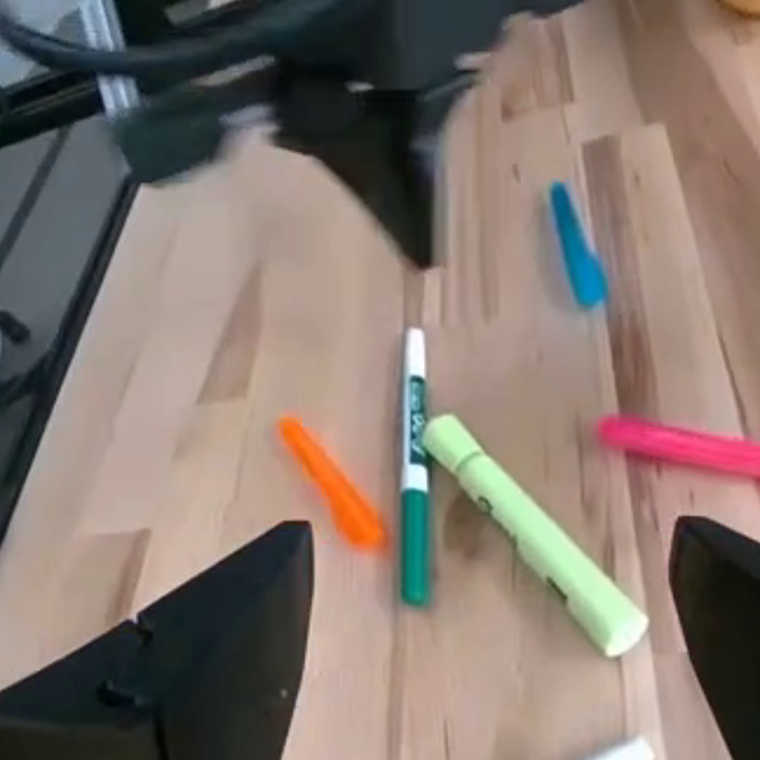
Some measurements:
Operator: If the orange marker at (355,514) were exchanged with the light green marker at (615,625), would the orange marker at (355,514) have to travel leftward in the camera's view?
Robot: no
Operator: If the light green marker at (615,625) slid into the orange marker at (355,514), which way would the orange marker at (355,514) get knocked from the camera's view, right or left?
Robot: left
